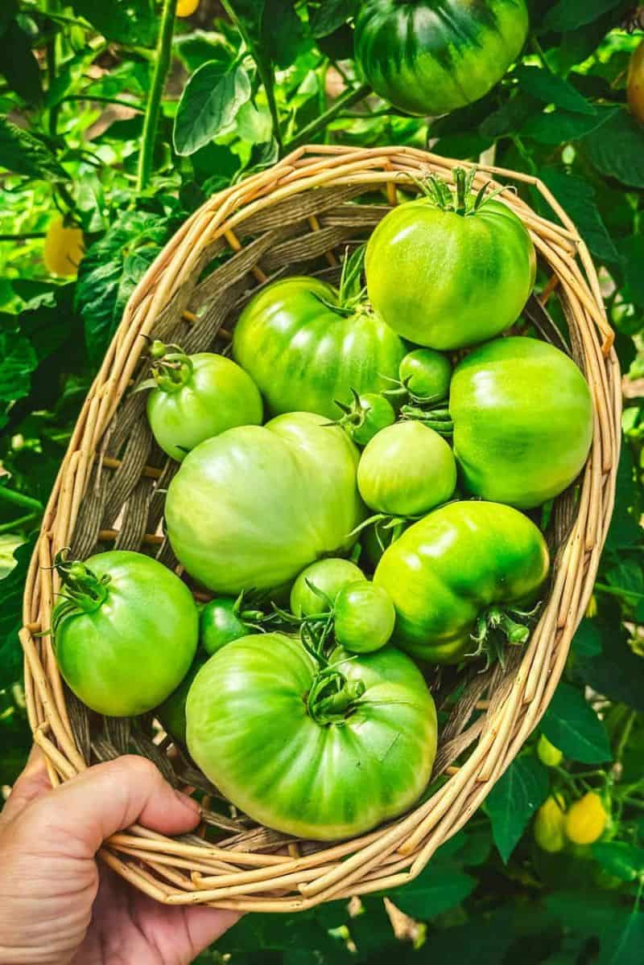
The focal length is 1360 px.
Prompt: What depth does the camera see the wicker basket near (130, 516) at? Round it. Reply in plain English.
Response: Its depth is about 25 inches.

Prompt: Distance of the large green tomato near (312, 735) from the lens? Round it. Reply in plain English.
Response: Depth: 21 inches.

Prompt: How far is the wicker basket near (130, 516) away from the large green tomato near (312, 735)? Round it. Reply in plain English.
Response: Roughly 6 inches in a straight line.

